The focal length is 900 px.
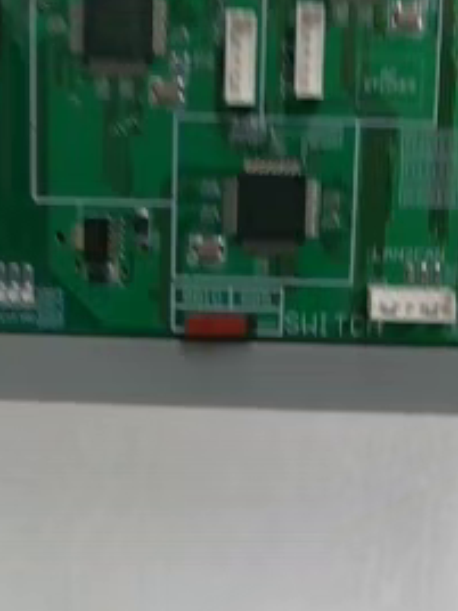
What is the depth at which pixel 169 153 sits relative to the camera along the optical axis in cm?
13.0

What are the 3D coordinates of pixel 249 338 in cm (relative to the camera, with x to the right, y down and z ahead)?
(0.3, 0.5, 13.5)

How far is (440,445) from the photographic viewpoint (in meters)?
0.14

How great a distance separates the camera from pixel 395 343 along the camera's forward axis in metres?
0.13

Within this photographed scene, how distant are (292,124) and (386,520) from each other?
0.215ft

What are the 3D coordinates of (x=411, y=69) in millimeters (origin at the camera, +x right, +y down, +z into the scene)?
(26, -34, 126)

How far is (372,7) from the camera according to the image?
125 mm

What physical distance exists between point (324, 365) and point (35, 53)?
2.44 inches

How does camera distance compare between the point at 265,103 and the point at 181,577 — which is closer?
the point at 265,103

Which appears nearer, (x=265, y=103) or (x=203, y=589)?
(x=265, y=103)

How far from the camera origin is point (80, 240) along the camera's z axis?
0.13 metres

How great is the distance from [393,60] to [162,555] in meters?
0.09

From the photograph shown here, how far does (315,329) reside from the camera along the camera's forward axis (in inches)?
5.27

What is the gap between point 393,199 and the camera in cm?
12.9

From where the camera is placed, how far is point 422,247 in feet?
0.43

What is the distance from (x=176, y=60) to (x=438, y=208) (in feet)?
0.14

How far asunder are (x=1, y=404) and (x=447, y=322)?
0.07m

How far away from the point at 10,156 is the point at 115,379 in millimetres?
36

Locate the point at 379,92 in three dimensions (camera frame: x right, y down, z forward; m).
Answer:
(0.022, -0.031, 0.127)

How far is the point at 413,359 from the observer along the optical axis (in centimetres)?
13.4
